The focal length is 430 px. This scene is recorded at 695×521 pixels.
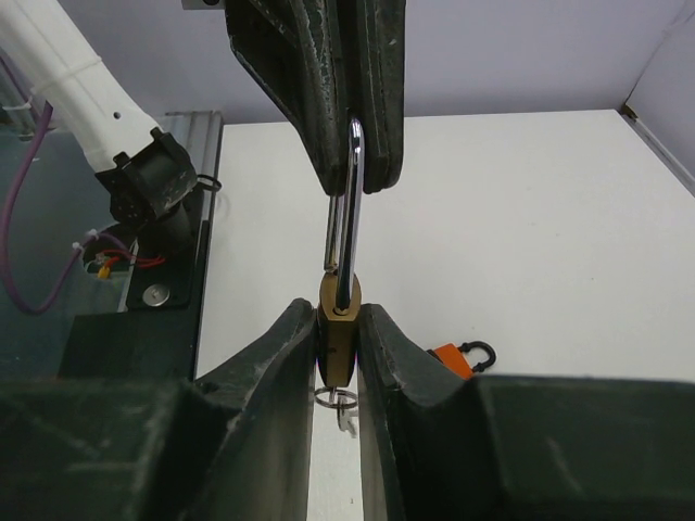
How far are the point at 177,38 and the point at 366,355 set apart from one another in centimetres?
68.1

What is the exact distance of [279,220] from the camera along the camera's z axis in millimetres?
572

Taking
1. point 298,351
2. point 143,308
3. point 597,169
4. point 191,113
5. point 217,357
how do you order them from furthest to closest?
1. point 191,113
2. point 597,169
3. point 143,308
4. point 217,357
5. point 298,351

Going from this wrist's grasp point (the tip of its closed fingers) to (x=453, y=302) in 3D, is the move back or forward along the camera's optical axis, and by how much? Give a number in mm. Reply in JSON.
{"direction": "forward", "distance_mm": 347}

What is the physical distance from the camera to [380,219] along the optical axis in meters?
0.577

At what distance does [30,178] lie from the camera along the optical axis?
0.611m

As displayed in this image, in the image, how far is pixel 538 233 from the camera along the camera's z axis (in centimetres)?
56.8

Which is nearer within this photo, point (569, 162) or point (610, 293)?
point (610, 293)

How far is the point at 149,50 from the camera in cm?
63.5

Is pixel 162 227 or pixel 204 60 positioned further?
pixel 204 60

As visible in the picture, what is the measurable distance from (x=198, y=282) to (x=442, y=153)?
16.41 inches

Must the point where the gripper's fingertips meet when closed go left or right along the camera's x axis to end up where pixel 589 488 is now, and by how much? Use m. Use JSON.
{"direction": "right", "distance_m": 0.019}

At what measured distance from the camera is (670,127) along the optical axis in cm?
70.6

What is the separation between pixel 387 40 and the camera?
10.0 cm

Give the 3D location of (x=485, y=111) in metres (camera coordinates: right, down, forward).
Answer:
(0.262, -0.271, 0.788)

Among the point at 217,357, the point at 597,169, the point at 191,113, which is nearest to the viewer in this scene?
the point at 217,357

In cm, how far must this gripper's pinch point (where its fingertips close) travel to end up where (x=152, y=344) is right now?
37.4

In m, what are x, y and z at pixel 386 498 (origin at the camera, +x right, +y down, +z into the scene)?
(0.006, 0.038, 0.067)

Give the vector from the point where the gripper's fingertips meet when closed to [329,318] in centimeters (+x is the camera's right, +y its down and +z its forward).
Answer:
(-0.2, -0.1, -2.5)

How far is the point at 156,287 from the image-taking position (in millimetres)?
491

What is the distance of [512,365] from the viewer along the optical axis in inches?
17.62

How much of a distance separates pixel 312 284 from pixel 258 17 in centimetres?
39.0

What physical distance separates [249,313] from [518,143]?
0.510m

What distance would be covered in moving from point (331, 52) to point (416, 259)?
448 millimetres

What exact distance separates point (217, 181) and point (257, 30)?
0.481m

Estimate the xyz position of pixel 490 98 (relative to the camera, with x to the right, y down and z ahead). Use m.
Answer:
(0.264, -0.288, 0.769)

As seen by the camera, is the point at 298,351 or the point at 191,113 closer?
the point at 298,351
